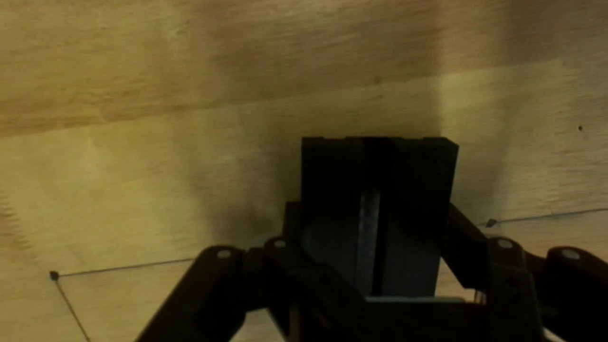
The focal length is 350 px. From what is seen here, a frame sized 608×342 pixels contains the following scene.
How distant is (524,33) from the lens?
14.1cm

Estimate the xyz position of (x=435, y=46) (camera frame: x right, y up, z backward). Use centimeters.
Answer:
(5.3, 5.2, -14.3)

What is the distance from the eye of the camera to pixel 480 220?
0.172 metres

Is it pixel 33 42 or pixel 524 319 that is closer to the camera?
pixel 524 319

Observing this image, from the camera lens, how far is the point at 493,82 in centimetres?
14.8

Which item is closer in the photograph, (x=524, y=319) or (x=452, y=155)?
(x=524, y=319)

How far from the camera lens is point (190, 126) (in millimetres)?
156

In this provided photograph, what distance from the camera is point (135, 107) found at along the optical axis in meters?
0.153

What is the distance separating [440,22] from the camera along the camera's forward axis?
13.9 centimetres

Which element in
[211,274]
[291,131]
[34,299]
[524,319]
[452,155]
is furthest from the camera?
[34,299]

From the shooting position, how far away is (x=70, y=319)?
0.199 metres

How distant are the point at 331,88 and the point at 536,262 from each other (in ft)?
0.329

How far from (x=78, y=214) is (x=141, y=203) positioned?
0.033m

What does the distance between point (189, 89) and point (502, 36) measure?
0.132 meters

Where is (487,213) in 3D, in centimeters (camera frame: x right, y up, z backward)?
(8.9, -2.0, -17.1)

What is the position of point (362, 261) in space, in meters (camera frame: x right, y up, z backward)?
(0.026, -0.040, -0.157)

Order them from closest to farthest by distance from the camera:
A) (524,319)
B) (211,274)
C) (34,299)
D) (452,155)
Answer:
(524,319) → (211,274) → (452,155) → (34,299)

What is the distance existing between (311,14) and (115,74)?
3.39 inches

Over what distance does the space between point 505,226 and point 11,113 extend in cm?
23.6

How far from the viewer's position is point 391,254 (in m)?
0.146

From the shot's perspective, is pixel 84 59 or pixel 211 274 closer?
pixel 211 274

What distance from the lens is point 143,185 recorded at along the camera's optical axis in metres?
0.167

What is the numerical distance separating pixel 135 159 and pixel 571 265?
17.4cm
